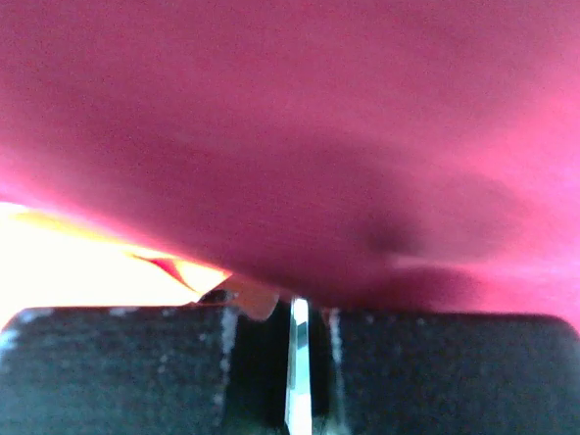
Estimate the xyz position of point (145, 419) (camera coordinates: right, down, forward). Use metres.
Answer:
(-0.011, 0.016, 0.029)

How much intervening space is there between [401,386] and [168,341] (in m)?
0.020

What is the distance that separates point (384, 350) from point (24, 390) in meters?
0.029

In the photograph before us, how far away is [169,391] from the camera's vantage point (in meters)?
0.030

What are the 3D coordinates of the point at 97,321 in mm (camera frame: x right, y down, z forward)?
(-17, 9, 34)

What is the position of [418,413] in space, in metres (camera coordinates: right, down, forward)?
(0.010, 0.015, 0.028)

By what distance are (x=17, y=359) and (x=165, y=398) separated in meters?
0.013

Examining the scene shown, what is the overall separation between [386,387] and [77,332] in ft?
0.089

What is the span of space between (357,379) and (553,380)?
0.016 meters

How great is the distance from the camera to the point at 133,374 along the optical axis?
0.031m

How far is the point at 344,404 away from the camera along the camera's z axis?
2.9cm

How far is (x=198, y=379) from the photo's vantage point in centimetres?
3.0

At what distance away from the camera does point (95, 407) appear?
29 mm

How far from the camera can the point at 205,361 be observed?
31mm

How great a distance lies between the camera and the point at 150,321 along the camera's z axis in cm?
3.4

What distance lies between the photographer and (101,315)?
34mm

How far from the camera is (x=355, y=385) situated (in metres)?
0.029
